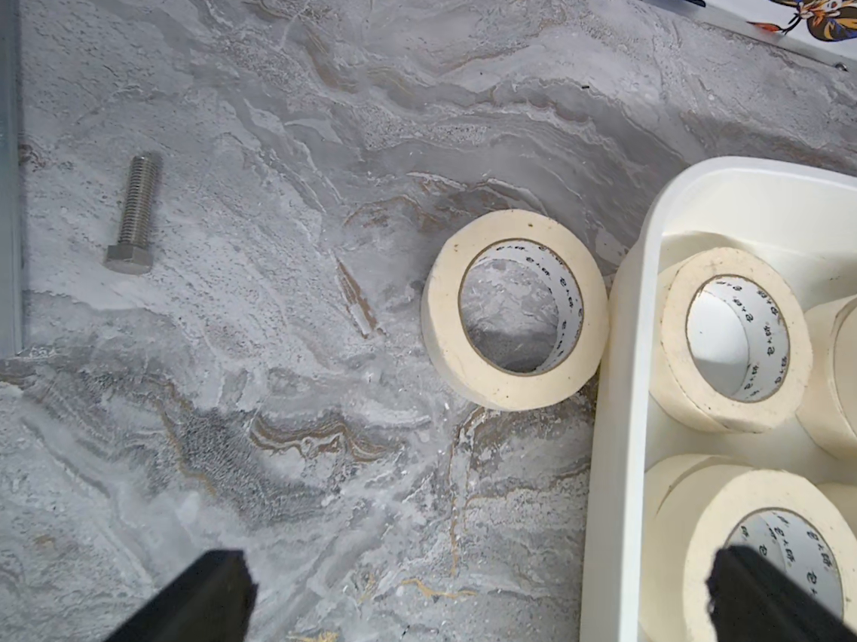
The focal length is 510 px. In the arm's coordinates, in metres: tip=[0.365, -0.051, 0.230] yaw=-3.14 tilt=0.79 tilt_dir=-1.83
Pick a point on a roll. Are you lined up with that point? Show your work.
Roll: at (514, 235)
Going straight down, the gripper lands at: (386, 493)
Error right in the image: about 0.067 m
Error up in the image: about 0.143 m
Image right, in the arm's axes = (cos(yaw), sin(yaw)) = (cos(-3.14), sin(-3.14)) = (-1.000, -0.002)
Image up, in the arm's axes = (-sin(yaw), cos(yaw)) = (0.002, -1.000)
Move = error right * image right + error up * image up = 0.067 * (-1.000, -0.002) + 0.143 * (0.002, -1.000) = (-0.067, -0.143) m
Goal = tip + move = (0.365, -0.051) + (-0.067, -0.143) = (0.298, -0.194) m
Distance to move = sqrt((-0.067)^2 + (-0.143)^2) = 0.158 m
Lined up (within 0.02 m)? 0.158 >= 0.02, so no
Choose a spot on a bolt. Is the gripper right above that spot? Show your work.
Bolt: at (127, 257)
Going straight down, the gripper lands at: (386, 493)
Error right in the image: about -0.146 m
Error up in the image: about 0.116 m
Image right, in the arm's axes = (cos(yaw), sin(yaw)) = (cos(-3.14), sin(-3.14)) = (-1.000, -0.002)
Image up, in the arm's axes = (-sin(yaw), cos(yaw)) = (0.002, -1.000)
Move = error right * image right + error up * image up = -0.146 * (-1.000, -0.002) + 0.116 * (0.002, -1.000) = (0.146, -0.116) m
Goal = tip + move = (0.365, -0.051) + (0.146, -0.116) = (0.511, -0.167) m
Distance to move = sqrt(0.146^2 + (-0.116)^2) = 0.186 m
Lined up (within 0.02 m)? 0.186 >= 0.02, so no
